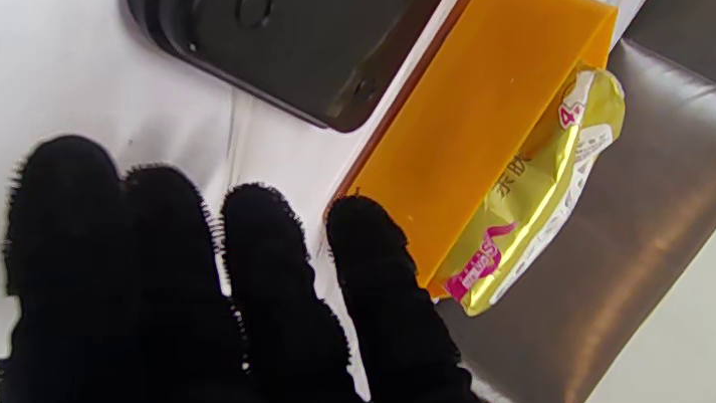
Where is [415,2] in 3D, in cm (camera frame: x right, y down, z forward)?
(2.1, -7.2, 20.1)

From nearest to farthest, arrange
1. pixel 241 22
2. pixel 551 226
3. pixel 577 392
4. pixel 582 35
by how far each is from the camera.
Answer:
pixel 241 22 < pixel 582 35 < pixel 551 226 < pixel 577 392

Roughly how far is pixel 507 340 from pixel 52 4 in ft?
1.84

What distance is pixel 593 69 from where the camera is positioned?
25.6 cm

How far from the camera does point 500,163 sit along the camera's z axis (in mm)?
250

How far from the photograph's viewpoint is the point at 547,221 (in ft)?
0.88

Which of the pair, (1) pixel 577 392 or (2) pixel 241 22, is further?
(1) pixel 577 392

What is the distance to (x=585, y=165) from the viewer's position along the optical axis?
0.941 feet

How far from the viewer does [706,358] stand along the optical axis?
525 millimetres

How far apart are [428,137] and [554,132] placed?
58 mm

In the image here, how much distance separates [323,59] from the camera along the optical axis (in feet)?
0.58

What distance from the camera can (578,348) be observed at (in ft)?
1.86

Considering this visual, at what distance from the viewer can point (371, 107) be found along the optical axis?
216mm

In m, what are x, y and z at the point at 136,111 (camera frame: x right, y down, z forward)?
(-0.064, -0.026, 0.157)

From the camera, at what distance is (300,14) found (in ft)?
0.52

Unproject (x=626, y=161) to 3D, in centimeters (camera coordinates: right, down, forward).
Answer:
(28.6, -4.2, 59.1)

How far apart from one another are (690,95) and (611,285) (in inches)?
8.54

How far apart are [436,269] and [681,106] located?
18.31 inches

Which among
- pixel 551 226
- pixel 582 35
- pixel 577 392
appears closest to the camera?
pixel 582 35

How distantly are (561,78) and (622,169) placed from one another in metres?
0.39

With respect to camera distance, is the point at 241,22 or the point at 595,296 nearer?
the point at 241,22

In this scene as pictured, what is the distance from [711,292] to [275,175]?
498 mm

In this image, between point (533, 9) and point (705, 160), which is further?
point (705, 160)
